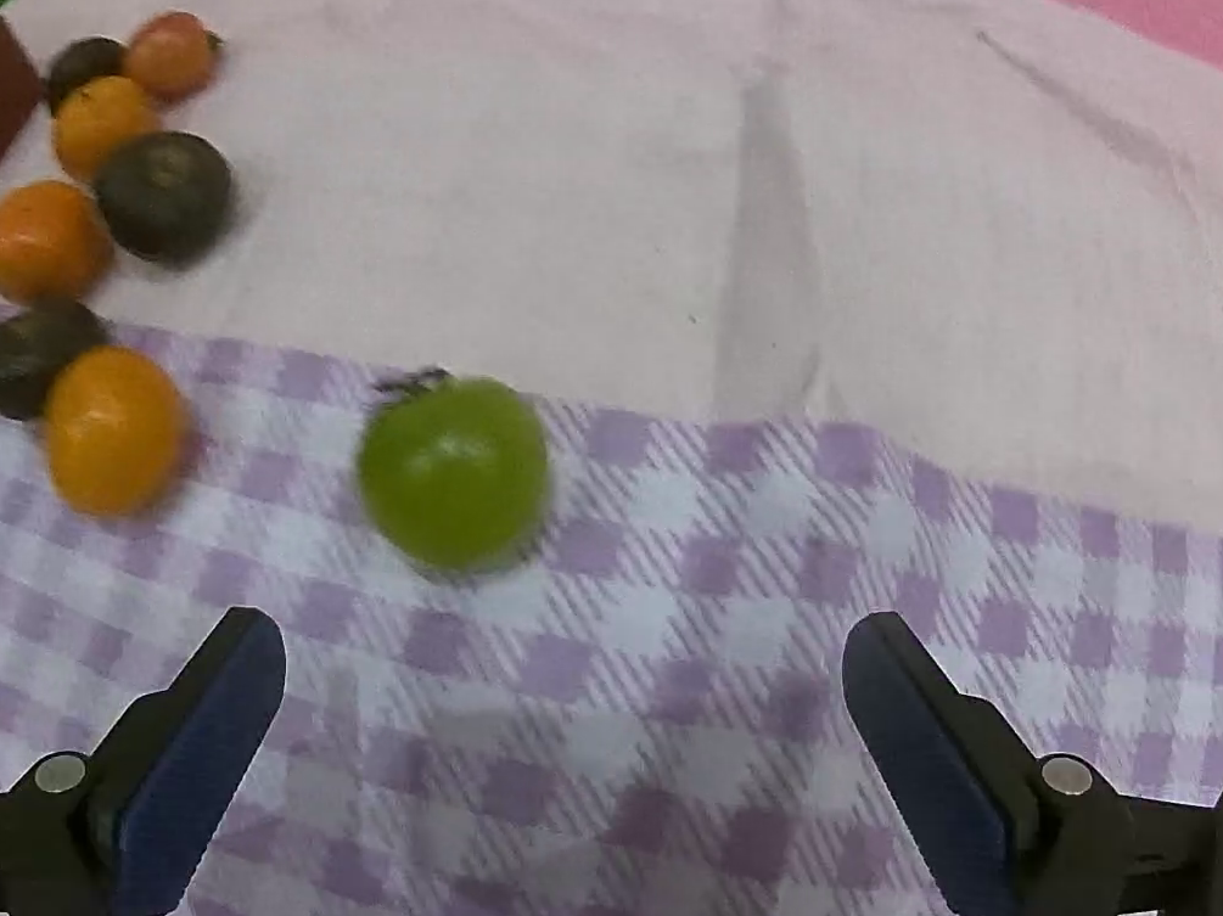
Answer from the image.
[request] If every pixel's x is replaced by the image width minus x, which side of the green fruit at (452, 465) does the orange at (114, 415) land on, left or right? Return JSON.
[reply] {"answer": "right"}
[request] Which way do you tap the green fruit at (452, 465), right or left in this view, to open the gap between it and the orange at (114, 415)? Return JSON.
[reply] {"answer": "right"}
